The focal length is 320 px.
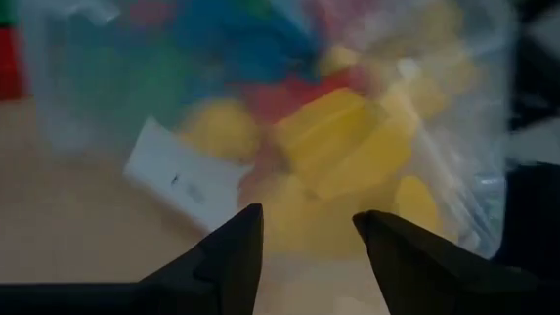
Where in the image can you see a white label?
(185,184)

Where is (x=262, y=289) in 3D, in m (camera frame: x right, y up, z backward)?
(-0.013, -0.095, -0.228)

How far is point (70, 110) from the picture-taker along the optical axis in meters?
0.219

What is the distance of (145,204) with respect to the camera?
218 mm

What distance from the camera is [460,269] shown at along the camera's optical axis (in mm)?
61

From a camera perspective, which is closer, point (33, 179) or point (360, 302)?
point (33, 179)

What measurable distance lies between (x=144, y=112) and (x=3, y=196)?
3.78 inches

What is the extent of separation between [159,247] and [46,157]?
0.092 m

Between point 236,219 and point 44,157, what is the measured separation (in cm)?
18.0

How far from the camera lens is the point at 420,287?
0.231 ft

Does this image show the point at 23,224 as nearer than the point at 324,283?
Yes

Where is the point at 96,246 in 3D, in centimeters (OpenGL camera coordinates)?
(-11.4, -5.5, -19.7)

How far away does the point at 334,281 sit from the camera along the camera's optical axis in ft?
0.830

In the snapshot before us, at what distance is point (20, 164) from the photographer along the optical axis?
198mm

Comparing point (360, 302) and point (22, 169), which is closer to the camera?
point (22, 169)

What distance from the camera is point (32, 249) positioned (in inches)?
7.25

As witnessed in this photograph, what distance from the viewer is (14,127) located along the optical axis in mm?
205

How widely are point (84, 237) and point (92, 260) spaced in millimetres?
15

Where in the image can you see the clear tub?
[462, 131]
